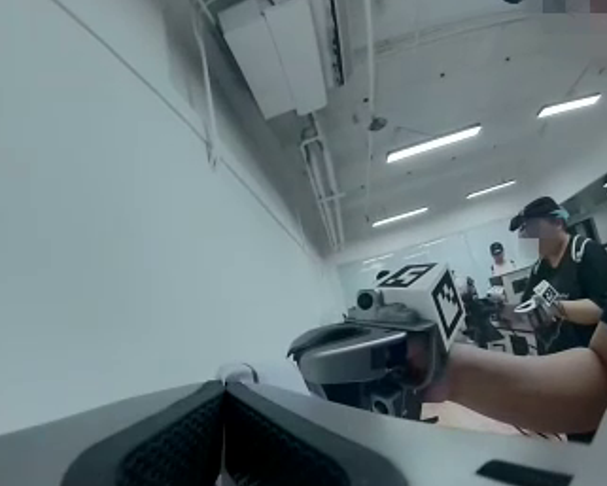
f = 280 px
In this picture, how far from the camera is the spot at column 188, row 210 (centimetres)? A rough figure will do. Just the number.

86

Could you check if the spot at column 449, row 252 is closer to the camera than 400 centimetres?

no

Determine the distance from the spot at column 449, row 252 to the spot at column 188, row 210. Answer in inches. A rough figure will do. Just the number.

257

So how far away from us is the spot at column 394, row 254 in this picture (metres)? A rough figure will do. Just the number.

6.59

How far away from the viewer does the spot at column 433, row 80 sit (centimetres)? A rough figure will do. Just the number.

315

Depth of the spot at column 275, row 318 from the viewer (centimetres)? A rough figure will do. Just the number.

150

